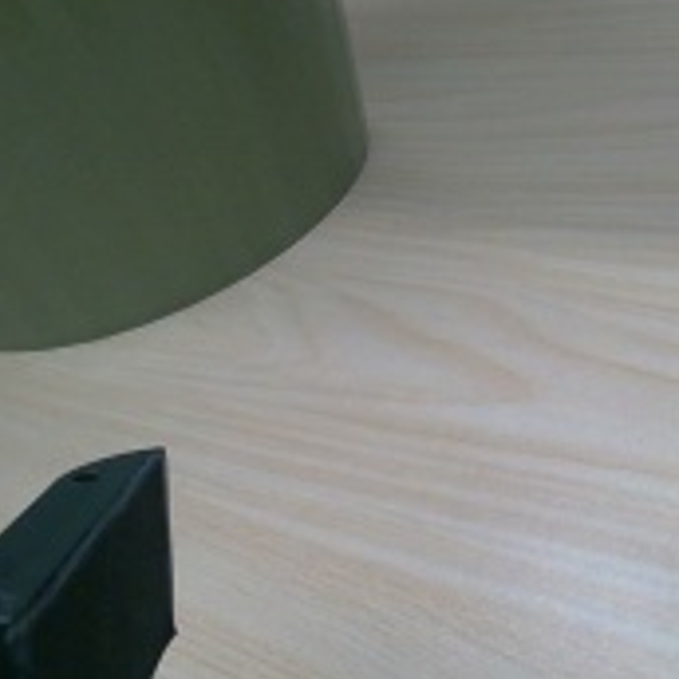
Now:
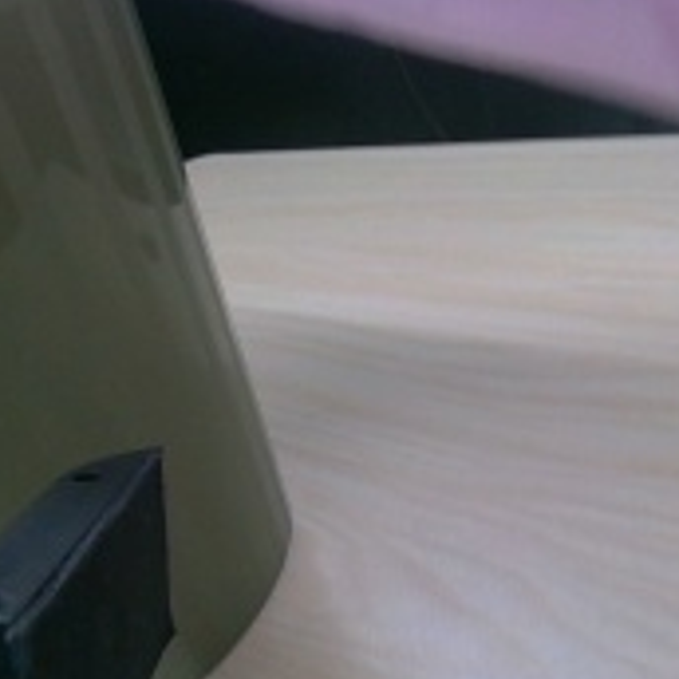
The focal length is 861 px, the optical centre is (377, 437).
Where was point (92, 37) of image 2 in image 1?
out of view
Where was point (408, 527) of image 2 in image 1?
[371, 274]
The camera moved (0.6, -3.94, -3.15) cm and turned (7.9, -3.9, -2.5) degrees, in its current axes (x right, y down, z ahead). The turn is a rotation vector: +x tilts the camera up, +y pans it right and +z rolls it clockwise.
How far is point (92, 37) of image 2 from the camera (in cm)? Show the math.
In image 1: out of view, so can't triangulate
Estimated depth ≈ 16.6 cm
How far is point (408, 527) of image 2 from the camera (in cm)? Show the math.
In image 1: (371, 274)
Lens distortion: small
Without the rotation = (371, 274) rotated by (-7.9, 3.9, 2.5) degrees = (434, 396)
Disparity in y = 396 − 527 = -131 px
Pixels from centre = 396 − 437 = -41 px
Depth = (focal length × move down − pixels from centre × move ahead) / disparity = (861 × (-3.94) − (-41) × (-3.15)) / (-131) = (-3392.34 − 129.15) / (-131) = -3521.49 / (-131) = 26.9 cm
